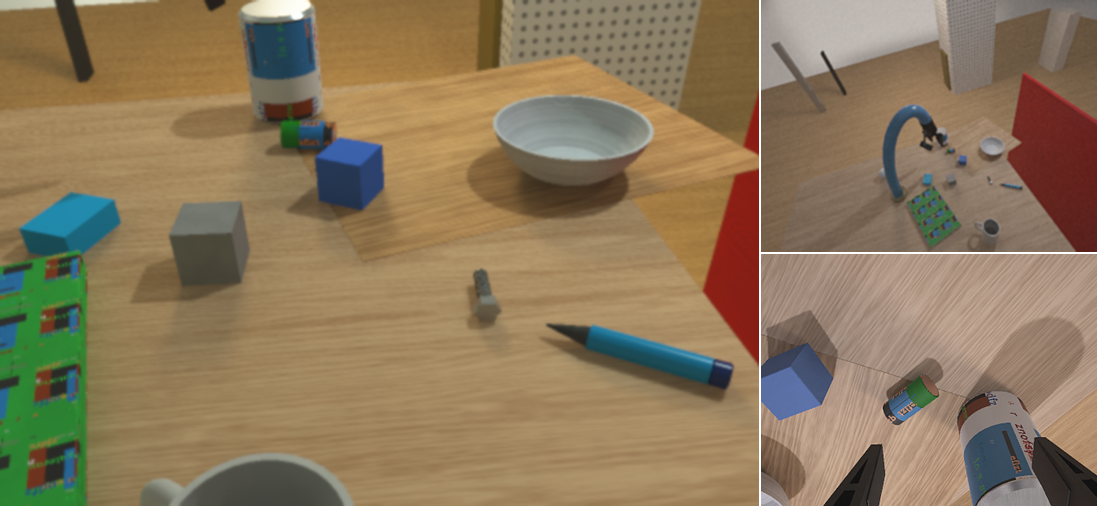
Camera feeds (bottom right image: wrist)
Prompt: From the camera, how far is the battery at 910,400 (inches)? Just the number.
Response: 10.0

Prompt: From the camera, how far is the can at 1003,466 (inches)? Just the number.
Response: 8.1

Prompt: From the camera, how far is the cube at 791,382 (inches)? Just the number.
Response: 8.5

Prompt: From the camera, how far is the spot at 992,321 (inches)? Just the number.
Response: 9.5

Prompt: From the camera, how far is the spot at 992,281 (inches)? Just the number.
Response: 8.7

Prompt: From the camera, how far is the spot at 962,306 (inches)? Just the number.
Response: 9.1

